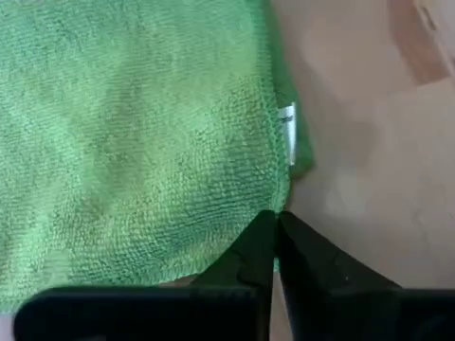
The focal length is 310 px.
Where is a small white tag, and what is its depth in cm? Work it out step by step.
Position in the image: (286, 112)
Edges: (287, 107), (289, 164)
Apparent span = √((289 - 287)² + (164 - 107)²) = 57 px
True span ≈ 2.1 cm
Distance from the camera = focal length · true span / apparent span = 310 · 2.1 / 57 = 11.4 cm
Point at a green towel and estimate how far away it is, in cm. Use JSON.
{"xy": [118, 166], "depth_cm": 12.2}
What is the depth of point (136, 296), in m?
0.03
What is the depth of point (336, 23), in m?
0.11
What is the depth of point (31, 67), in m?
0.14
